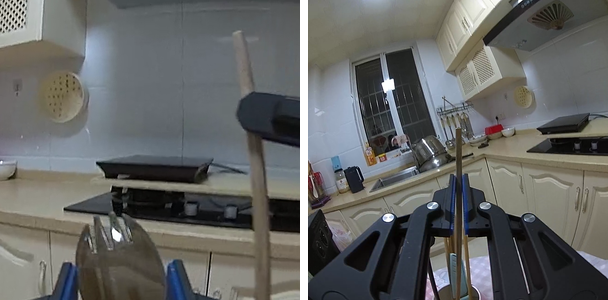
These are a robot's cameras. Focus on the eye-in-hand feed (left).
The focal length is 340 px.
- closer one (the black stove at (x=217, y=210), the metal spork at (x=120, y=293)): The metal spork
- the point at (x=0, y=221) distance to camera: 33.9 inches
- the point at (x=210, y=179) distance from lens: 38.6 inches
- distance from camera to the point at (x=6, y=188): 48.9 inches
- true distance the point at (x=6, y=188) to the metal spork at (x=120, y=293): 49.8 inches
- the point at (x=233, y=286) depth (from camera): 26.7 inches
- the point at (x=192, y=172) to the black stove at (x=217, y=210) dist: 4.4 inches
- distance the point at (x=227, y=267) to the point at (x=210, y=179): 13.4 inches
